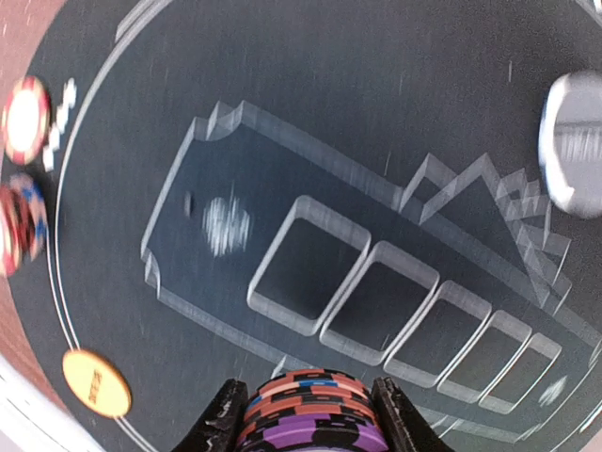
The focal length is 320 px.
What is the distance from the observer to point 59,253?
0.129 metres

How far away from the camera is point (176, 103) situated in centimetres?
11.3

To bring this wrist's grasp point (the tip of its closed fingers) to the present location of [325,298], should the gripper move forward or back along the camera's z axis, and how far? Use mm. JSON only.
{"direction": "forward", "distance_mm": 37}

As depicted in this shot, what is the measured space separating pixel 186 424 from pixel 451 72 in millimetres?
219

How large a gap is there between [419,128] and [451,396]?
0.447 feet

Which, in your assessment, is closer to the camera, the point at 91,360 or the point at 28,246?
the point at 28,246

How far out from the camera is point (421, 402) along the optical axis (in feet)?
0.468

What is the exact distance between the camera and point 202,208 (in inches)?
4.79

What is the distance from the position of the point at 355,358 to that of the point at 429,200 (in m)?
0.077

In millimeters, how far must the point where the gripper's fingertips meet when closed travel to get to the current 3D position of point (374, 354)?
53

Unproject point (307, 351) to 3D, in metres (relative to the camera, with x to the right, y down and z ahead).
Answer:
(0.001, 0.057, 0.135)

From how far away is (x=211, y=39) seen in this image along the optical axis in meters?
0.107

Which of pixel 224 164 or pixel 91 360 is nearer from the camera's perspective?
pixel 224 164

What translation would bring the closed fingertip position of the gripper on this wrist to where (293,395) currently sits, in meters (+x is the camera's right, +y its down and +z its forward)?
(-0.004, -0.013, -0.022)

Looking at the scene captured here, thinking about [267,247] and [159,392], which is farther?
[159,392]

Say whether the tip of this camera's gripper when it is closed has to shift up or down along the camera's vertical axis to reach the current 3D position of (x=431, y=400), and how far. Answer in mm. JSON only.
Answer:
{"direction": "down", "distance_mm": 39}

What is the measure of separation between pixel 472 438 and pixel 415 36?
0.729 feet

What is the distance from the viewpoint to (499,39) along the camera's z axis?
0.336ft

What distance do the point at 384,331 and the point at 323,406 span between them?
74 mm

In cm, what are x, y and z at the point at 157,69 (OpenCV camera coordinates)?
(-6.0, -6.2, 10.9)

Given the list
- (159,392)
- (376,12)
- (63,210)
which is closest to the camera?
(376,12)

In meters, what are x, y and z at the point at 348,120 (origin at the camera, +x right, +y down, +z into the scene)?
(0.016, -0.038, 0.113)

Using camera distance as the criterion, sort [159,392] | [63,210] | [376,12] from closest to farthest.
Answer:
1. [376,12]
2. [63,210]
3. [159,392]

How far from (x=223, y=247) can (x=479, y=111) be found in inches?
4.61

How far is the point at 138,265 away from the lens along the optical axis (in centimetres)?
12.8

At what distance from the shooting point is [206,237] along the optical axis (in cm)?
12.4

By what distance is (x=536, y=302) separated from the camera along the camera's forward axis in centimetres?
12.8
